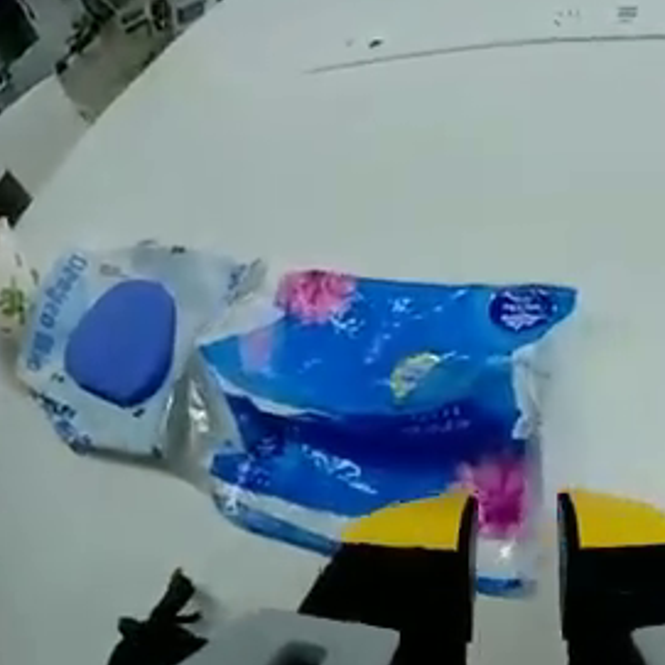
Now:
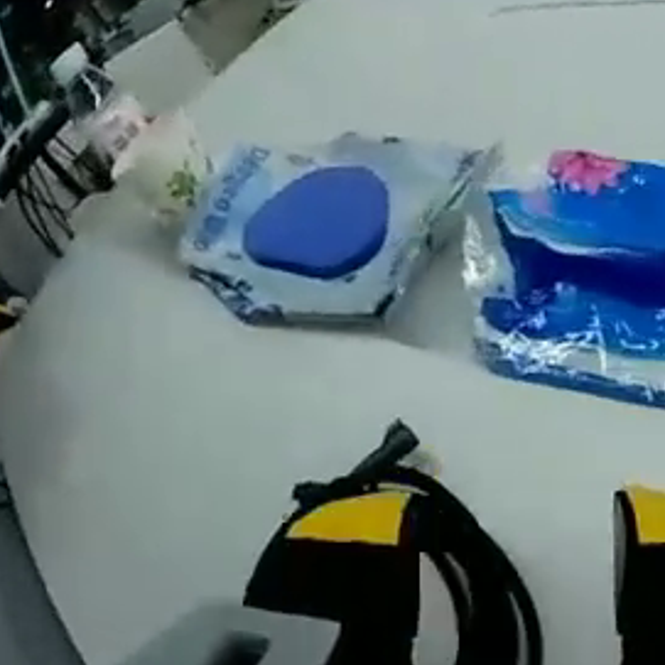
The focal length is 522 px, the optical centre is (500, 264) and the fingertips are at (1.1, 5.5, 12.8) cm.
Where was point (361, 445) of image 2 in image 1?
[156, 591]
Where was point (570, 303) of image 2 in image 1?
[295, 454]
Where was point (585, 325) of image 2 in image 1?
[306, 481]
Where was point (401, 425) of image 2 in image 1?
[179, 574]
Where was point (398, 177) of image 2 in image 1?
[184, 293]
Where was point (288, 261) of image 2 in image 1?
[97, 387]
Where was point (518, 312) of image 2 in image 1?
[251, 464]
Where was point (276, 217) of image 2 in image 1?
[88, 336]
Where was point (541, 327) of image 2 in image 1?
[268, 483]
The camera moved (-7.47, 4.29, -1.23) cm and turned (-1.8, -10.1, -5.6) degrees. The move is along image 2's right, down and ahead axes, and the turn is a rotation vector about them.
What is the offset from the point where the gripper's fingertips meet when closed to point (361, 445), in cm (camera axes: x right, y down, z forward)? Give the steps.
Match in image 1: (156, 591)
Lens distortion: too large to triangulate
Depth by eye ~ 19.3 cm
Right of the camera ~ -5.5 cm
Down from the camera ~ 7.2 cm
From the fingertips = (right, down, depth) - fingertips = (-5.5, 7.2, 19.3) - (1.1, 5.5, 12.8) = (-6.6, 1.7, 6.5) cm
Would closing now pinch that exact spot? no
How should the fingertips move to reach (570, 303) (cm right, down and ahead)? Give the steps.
Match in image 1: (295, 454)
Lens distortion: too large to triangulate
Depth by eye ~ 19.1 cm
Right of the camera = (x - centre x) * depth / focal length = (570 - 500) * 19.1 / 522 = 2.6 cm
Down from the camera = (y - centre y) * depth / focal length = (303 - 264) * 19.1 / 522 = 1.4 cm
From the fingertips = (right, down, depth) - fingertips = (2.6, 1.4, 19.1) - (1.1, 5.5, 12.8) = (1.5, -4.1, 6.3) cm
Would closing now pinch that exact spot? no
